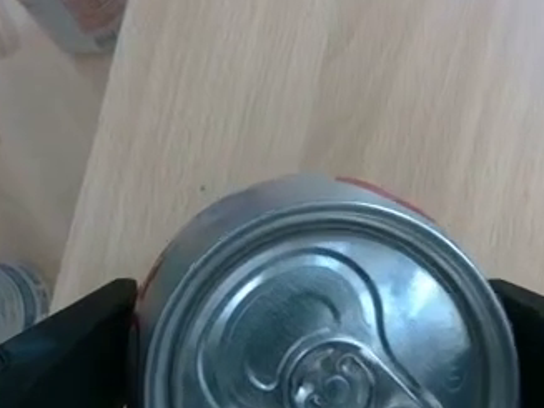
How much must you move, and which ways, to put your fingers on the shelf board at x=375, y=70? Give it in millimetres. 29 millimetres to the right, 34 millimetres up and 118 millimetres forward
